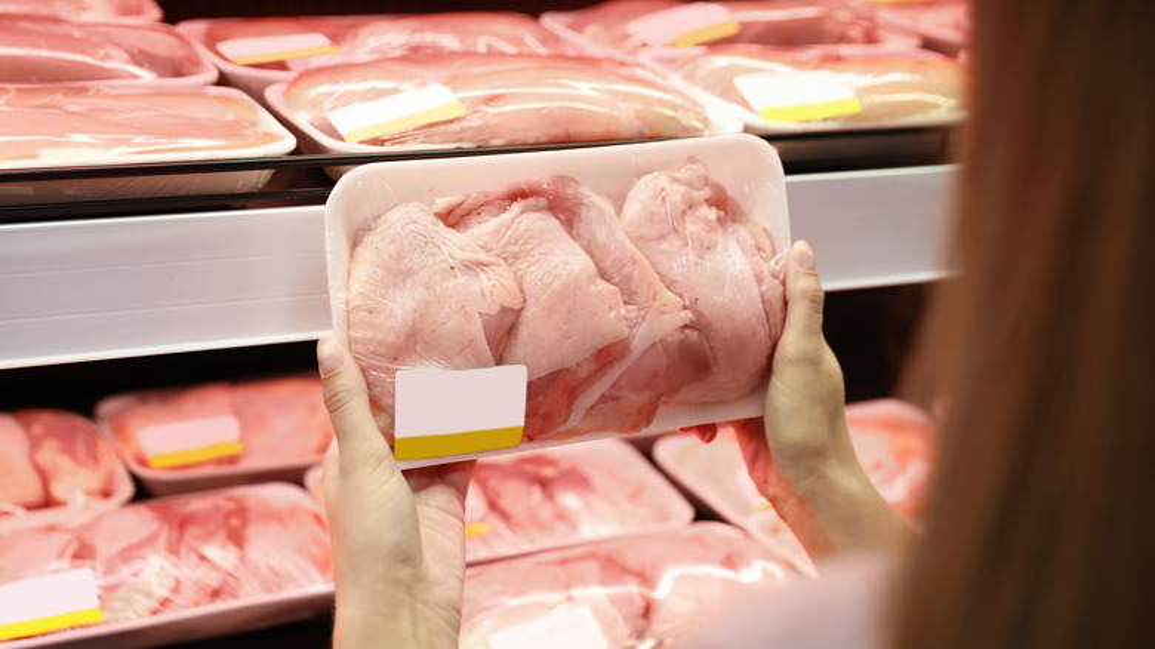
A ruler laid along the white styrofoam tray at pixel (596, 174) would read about 24.1 cm.
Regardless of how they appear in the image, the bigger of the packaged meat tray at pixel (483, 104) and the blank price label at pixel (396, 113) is the packaged meat tray.
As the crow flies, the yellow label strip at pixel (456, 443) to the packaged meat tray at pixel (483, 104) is 21.4 cm.
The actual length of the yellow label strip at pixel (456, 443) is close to 6.1 cm.
